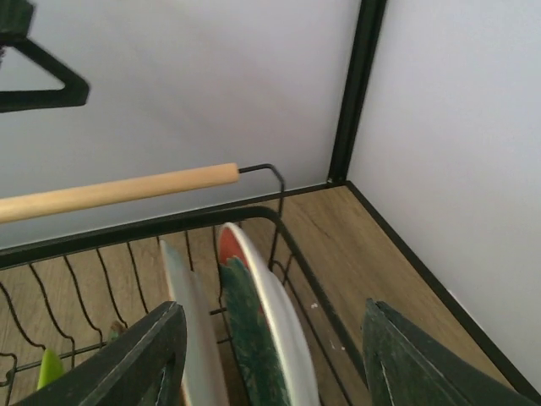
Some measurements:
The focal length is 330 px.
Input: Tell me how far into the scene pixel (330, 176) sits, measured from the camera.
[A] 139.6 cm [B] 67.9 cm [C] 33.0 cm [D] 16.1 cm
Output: B
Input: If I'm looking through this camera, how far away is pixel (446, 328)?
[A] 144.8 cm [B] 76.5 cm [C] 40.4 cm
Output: C
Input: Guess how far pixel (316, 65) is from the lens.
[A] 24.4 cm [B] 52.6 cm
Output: B
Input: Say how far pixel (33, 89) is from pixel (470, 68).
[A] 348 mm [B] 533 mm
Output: B
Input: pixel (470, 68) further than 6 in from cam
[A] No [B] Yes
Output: B
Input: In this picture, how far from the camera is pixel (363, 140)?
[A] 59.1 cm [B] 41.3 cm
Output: A
